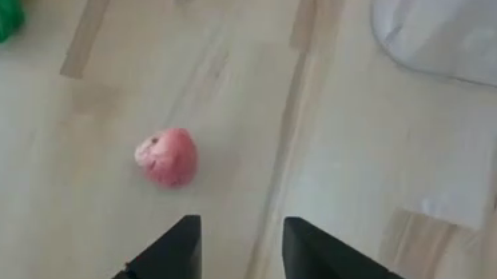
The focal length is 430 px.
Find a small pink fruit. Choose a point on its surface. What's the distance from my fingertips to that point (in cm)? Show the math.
Where the fingertips would meet: pixel (244, 234), depth ≈ 11.0 cm
Small pink fruit: pixel (166, 152), depth ≈ 19.3 cm
Ahead = object depth − fingertip depth = 19.3 − 11.0 = 8.3 cm
Right of the fingertips ≈ -2.7 cm
Down from the fingertips ≈ -2.2 cm
Straight-line distance = √(ahead² + right² + down²) = √(8.3² + (-2.7)² + (-2.2)²) = 9.0 cm
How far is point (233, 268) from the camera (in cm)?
20.2
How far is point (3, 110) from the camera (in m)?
0.219
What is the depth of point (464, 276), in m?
0.199
